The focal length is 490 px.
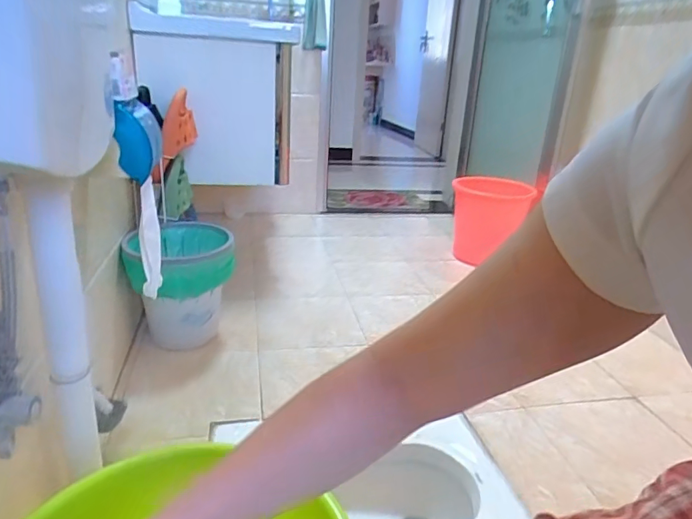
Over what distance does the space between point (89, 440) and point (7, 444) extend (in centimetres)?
23.1

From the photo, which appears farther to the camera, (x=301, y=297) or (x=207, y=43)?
(x=301, y=297)

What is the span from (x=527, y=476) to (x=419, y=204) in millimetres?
1790

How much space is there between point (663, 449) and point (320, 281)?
3.375ft

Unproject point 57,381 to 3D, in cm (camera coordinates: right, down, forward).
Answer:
(-39.8, 16.8, 67.3)

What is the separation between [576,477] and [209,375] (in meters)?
0.806

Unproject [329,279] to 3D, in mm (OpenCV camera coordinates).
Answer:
(-58, 70, 1679)

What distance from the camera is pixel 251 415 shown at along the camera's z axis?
3.412 feet

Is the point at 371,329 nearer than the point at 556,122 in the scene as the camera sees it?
Yes

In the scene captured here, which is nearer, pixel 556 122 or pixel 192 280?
pixel 192 280

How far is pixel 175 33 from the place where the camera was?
49.60 inches

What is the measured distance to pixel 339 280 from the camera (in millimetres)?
1697

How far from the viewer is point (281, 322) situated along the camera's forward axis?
54.53 inches

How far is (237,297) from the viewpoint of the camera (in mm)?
1464

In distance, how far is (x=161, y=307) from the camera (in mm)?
1145

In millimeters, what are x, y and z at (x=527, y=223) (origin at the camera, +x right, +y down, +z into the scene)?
(110, -22, 297)

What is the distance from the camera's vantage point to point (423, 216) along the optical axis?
241.3cm

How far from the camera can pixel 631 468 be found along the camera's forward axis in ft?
3.212

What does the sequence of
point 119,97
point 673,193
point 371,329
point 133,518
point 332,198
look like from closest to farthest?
1. point 673,193
2. point 133,518
3. point 119,97
4. point 371,329
5. point 332,198

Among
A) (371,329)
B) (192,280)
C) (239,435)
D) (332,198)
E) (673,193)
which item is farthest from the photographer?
(332,198)

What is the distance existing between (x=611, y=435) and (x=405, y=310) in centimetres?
67.3

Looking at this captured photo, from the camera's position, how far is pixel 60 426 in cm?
69.5

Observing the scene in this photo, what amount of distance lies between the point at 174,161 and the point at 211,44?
0.326 meters
